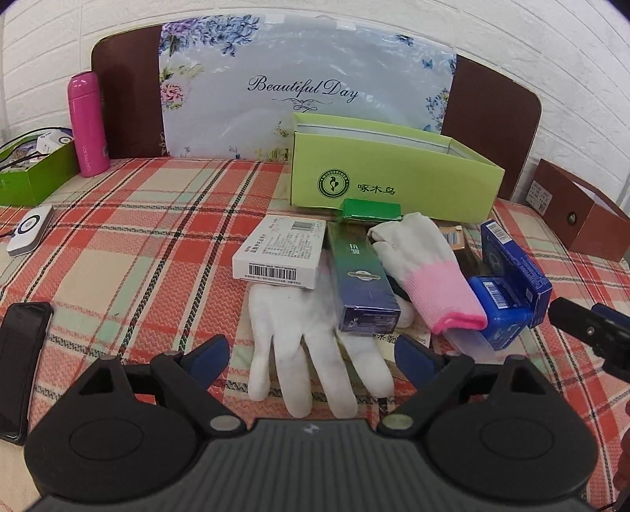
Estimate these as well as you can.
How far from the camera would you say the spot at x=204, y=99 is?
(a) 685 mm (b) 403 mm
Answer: b
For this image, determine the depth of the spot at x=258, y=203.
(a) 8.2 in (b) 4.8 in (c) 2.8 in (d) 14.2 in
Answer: d
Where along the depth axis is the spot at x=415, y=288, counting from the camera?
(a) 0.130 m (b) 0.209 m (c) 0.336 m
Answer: b
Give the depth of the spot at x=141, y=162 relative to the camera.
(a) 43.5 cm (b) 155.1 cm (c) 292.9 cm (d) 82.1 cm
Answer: a
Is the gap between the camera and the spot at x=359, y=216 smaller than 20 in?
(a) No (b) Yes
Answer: b
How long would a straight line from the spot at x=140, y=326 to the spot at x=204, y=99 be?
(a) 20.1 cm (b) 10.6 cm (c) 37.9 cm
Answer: c
